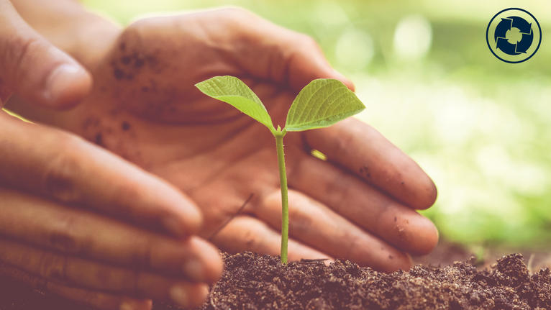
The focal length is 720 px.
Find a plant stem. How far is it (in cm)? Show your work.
Position in the image: (283, 193)
Edges: (278, 127), (286, 262)
Apparent size = √((286 − 278)² + (262 − 127)²) = 135 px
Real size ≈ 6.2 cm
Depth = focal length × real size / apparent size = 720 × 6.2 / 135 = 33.1 cm
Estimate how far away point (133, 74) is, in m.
0.428
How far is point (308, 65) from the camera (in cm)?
41.1
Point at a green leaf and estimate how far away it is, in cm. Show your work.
Position in the image: (321, 106)
Edges: (287, 118), (354, 94)
Apparent size = √((354 − 287)² + (118 − 94)²) = 71 px
Real size ≈ 3.2 cm
Depth = focal length × real size / apparent size = 720 × 3.2 / 71 = 32.5 cm
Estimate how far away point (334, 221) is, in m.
0.415
